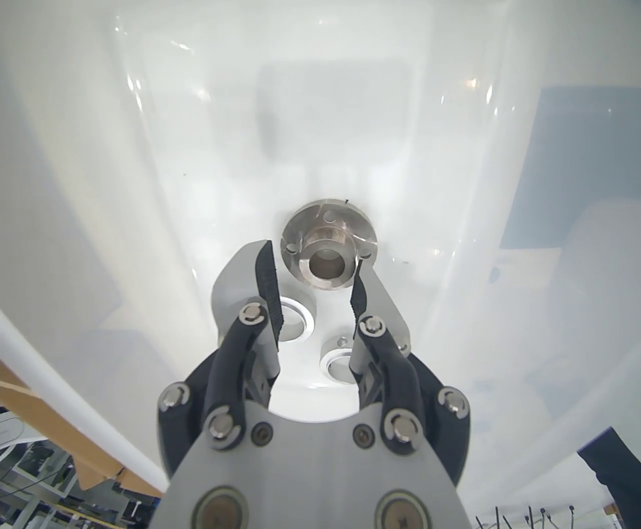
depth to the metal flange located at (328, 236) (meters) ... 0.122
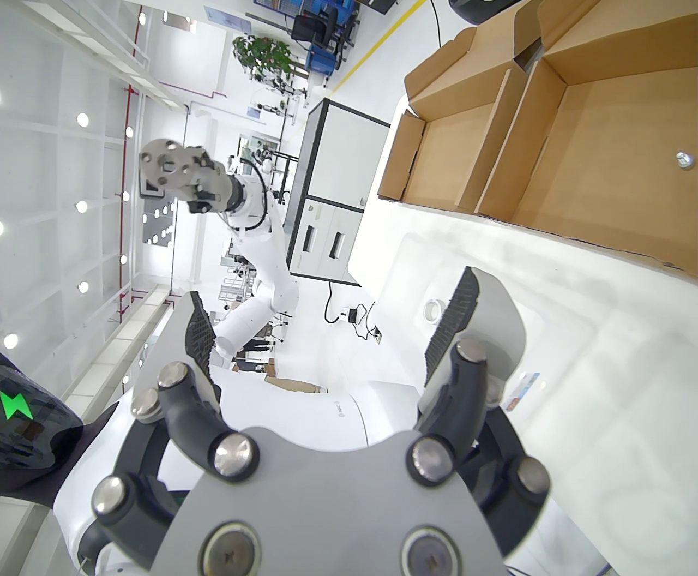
depth to the small sticker located at (521, 390) (meters) ... 0.330
